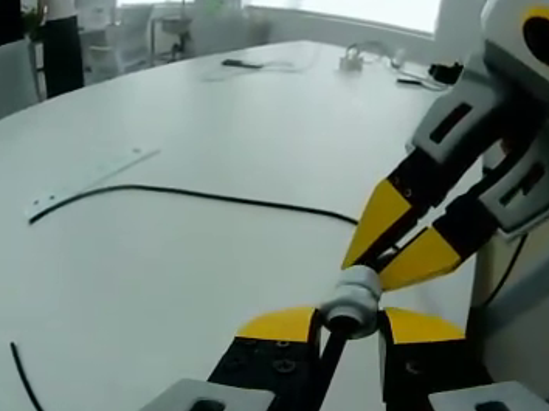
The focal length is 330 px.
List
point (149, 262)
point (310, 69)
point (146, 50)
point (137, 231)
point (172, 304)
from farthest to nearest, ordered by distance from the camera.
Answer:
point (146, 50) > point (310, 69) > point (137, 231) > point (149, 262) > point (172, 304)

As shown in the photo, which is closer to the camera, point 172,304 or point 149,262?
point 172,304

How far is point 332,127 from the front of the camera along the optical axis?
0.743m

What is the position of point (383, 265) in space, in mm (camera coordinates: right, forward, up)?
(49, 144, -29)

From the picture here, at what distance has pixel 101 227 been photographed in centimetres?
42.3

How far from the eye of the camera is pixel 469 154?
0.139 meters

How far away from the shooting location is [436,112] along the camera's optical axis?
14.3cm

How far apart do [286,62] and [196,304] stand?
125.2cm

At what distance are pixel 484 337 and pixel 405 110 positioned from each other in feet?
2.488

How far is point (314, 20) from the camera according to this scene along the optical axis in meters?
2.403

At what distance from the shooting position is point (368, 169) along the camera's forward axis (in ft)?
1.917

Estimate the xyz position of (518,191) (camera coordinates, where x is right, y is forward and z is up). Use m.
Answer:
(0.104, 0.113, 0.003)

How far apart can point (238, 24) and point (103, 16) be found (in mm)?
2237

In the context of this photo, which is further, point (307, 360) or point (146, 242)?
point (146, 242)

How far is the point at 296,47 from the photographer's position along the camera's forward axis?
179.0 cm

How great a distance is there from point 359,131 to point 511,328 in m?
0.568

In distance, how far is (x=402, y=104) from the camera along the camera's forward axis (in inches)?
37.55

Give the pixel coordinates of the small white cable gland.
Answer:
(352, 293)
